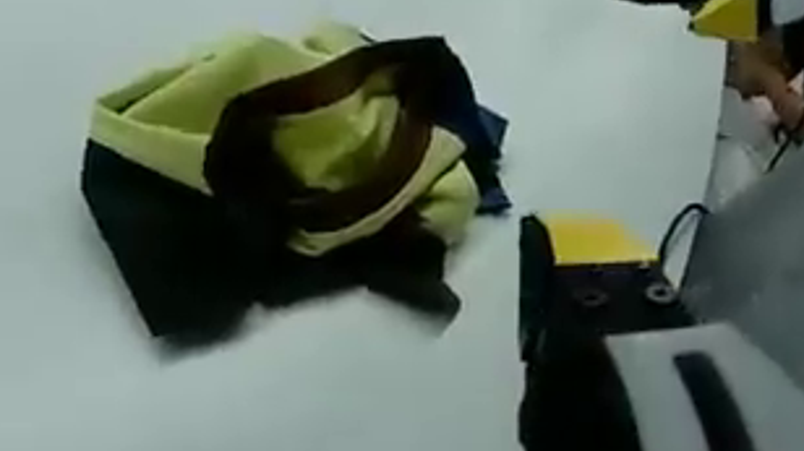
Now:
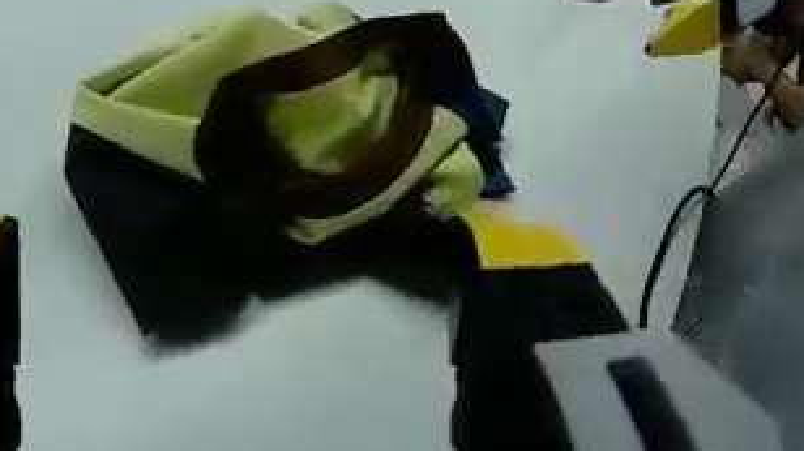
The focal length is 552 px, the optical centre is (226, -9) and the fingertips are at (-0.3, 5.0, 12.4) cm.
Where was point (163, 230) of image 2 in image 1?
[174, 241]
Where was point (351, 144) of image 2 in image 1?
[353, 162]
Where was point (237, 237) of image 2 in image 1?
[243, 248]
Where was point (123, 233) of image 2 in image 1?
[136, 243]
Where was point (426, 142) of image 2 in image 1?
[425, 160]
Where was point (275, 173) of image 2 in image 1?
[281, 189]
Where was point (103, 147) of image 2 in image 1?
[117, 162]
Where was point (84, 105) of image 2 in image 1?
[100, 122]
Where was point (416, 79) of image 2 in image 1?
[416, 100]
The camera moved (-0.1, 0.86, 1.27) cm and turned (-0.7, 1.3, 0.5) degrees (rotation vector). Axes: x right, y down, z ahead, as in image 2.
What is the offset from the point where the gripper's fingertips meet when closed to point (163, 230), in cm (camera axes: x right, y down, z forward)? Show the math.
Same point in image 1: (174, 241)
Lens distortion: too large to triangulate
Estimated depth: about 20.6 cm
Right of the camera: about -2.6 cm
Down from the camera: about 9.6 cm
From the fingertips = (right, down, depth) - fingertips = (-2.6, 9.6, 20.6) - (-0.3, 5.0, 12.4) = (-2.3, 4.6, 8.2) cm
Is that point where the fingertips would close? no
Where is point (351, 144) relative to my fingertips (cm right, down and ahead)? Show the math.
Same point in image 1: (353, 162)
Lens distortion: too large to triangulate
Estimated depth: about 23.4 cm
Right of the camera: about 5.5 cm
Down from the camera: about 6.8 cm
From the fingertips = (right, down, depth) - fingertips = (5.5, 6.8, 23.4) - (-0.3, 5.0, 12.4) = (5.8, 1.8, 11.0) cm
Is that point where the fingertips would close? no
